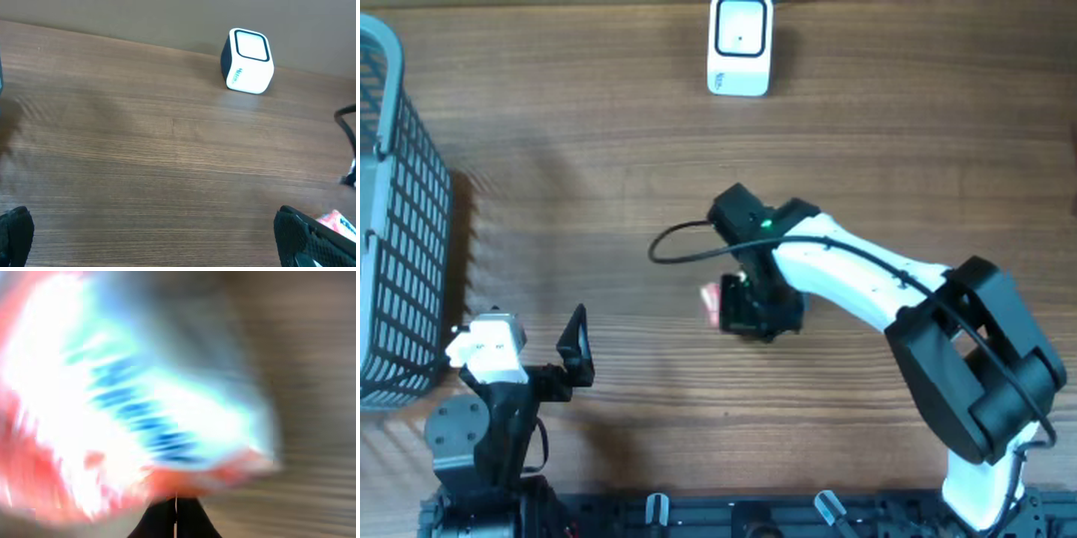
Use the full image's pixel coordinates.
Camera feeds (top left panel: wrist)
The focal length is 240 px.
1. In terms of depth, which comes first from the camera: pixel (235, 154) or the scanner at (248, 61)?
That would be pixel (235, 154).
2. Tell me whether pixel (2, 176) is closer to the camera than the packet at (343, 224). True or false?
true
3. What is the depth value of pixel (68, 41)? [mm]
Looks like 494 millimetres.
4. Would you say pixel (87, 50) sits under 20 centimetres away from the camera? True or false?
false
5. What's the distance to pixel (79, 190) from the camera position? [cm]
Roughly 25.1 centimetres.
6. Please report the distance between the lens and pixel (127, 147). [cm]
It's 31.5 centimetres away.
